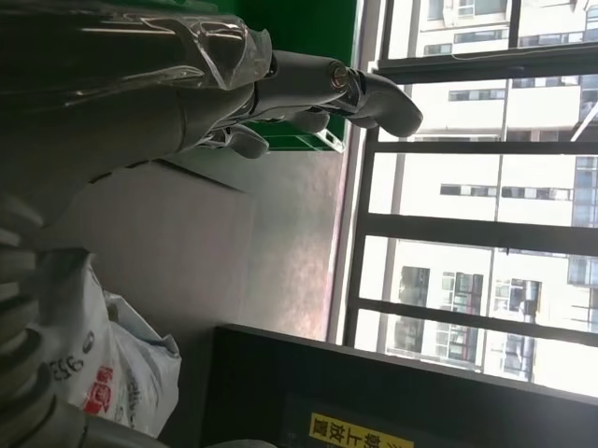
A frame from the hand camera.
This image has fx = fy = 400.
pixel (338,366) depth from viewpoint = 13.6 inches
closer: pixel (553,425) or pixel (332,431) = pixel (553,425)
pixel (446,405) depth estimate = 11.9 inches
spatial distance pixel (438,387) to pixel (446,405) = 0.5 inches
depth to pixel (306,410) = 13.8 inches
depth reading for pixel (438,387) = 12.1 inches
